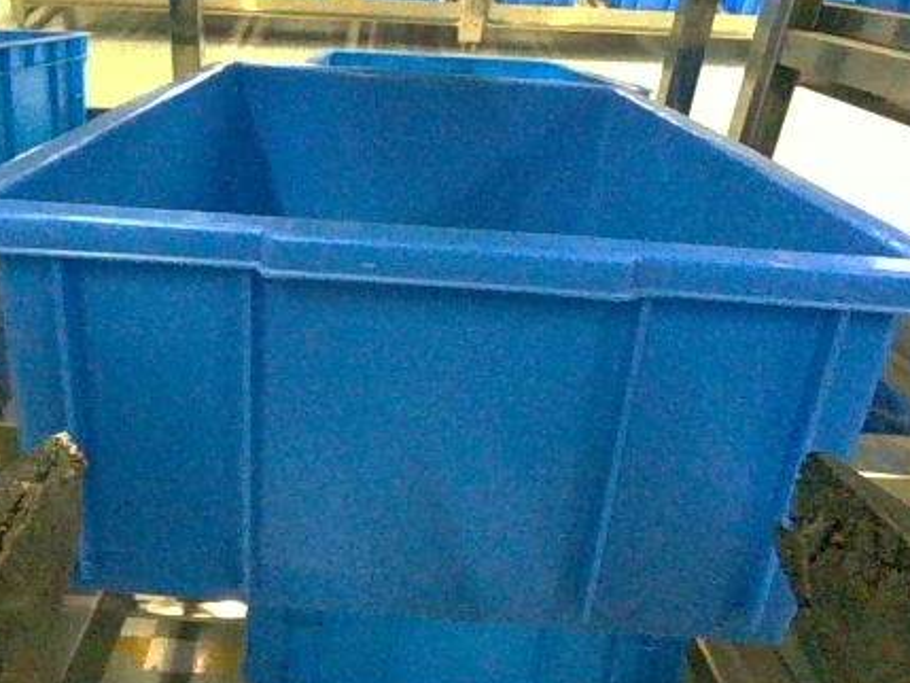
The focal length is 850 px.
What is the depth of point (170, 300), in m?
0.29
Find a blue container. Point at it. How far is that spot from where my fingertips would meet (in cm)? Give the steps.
Where the fingertips would meet: at (428, 471), depth ≈ 10.1 cm
Blue container: at (355, 323), depth ≈ 29.2 cm
Forward = object depth − fingertip depth = 29.2 − 10.1 = 19.1 cm
Right of the fingertips ≈ -0.8 cm
Down from the fingertips ≈ -0.7 cm
Straight-line distance = √(forward² + right² + down²) = √(19.1² + (-0.8)² + (-0.7)²) = 19.1 cm
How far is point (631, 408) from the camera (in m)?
0.30
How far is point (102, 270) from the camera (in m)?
0.29
